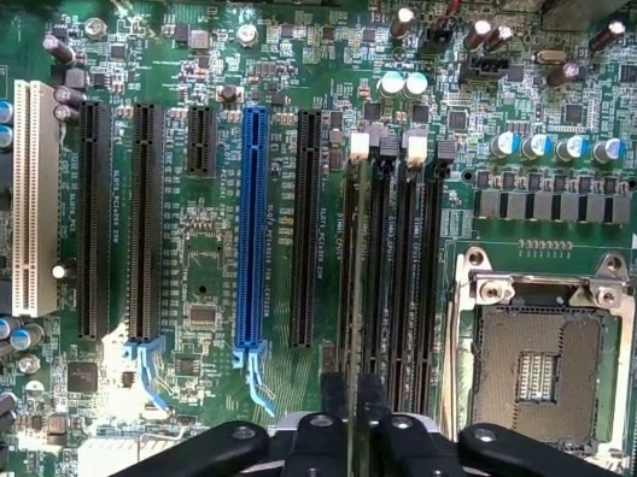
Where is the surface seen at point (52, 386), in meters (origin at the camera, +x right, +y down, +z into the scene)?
(-0.106, 0.059, 0.184)

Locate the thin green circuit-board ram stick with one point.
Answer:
(350, 453)

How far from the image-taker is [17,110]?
165 millimetres

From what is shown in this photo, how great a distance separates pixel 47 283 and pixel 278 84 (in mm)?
114

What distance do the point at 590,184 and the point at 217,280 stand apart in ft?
0.49

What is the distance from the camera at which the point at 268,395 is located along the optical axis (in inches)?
7.33

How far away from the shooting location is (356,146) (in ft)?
0.55

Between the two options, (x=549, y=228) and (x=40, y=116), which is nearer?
(x=40, y=116)

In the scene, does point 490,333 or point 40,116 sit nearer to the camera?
point 40,116

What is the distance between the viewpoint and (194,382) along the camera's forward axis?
0.18 meters

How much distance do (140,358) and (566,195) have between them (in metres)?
0.17

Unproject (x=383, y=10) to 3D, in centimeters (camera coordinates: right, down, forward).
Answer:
(2.5, -8.7, 18.4)

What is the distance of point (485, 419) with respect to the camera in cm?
18.8

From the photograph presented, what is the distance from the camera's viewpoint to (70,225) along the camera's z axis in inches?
7.16

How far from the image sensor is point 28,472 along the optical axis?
18.4 centimetres

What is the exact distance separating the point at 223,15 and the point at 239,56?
1.7 centimetres

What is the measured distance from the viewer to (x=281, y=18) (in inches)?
7.20
